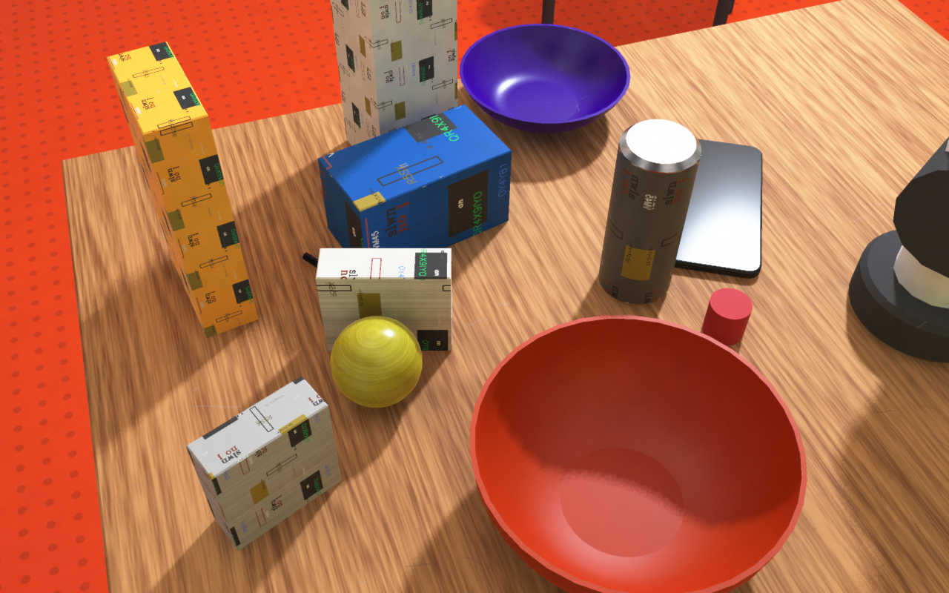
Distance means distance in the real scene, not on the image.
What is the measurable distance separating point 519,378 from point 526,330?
9.3cm

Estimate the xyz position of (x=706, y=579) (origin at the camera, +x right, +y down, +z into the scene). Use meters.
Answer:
(0.129, 0.157, 0.527)

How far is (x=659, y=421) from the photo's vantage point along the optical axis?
0.611 m

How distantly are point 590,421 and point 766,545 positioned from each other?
0.140 meters

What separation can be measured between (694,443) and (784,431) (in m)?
0.067

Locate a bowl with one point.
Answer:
[637,458]

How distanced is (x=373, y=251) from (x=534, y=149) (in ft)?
0.802

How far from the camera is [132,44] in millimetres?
2305

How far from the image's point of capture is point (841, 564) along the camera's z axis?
1.835 ft

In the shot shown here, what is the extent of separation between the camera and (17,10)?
240.2cm

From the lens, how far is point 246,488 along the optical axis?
0.528 m

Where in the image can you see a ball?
(376, 362)

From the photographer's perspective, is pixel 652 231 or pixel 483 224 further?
pixel 483 224

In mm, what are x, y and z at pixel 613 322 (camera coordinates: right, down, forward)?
(88, 16, 596)

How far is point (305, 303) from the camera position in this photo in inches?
27.30

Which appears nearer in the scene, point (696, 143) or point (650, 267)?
point (696, 143)

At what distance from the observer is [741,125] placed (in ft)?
2.753

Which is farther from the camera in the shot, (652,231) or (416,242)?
(416,242)

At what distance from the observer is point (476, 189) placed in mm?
707
